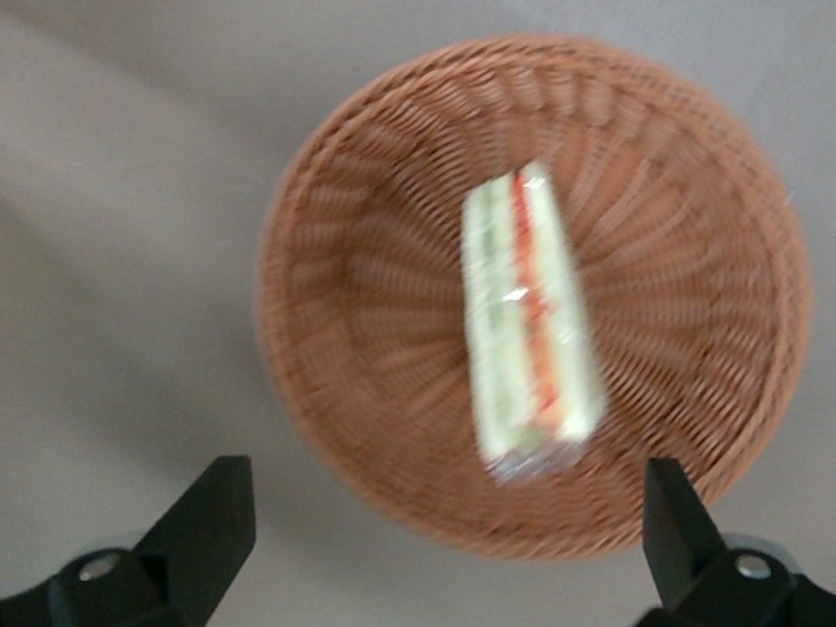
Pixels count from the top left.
Q1. is a 0.12 m opening between the fingers too small for the sandwich?
A1. No.

Q2. In image coordinates, must the sandwich move up or down to reach the basket at (343, 226)?
A2. Up.

Q3. To bring the basket at (343, 226) to the sandwich, is the motion to the right or to the left in the image?
A3. Right.

